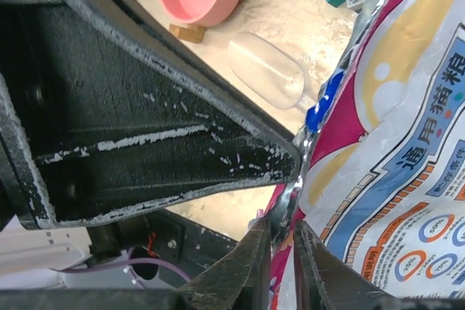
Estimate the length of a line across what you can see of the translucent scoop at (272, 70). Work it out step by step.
Physical span ≈ 6.2 cm
Edge pixels: (256, 93), (286, 53)
Apparent span = √((286 − 256)² + (93 − 53)²) = 50 px
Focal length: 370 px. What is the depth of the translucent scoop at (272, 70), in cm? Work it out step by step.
Depth = focal length × physical span / apparent span = 370 × 6.2 / 50 = 45.9 cm
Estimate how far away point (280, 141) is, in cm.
12.6
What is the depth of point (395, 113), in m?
0.148
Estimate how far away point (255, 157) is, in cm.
12.6
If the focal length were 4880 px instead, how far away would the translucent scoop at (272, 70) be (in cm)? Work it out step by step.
Depth = focal length × physical span / apparent span = 4880 × 6.2 / 50 = 605.1 cm
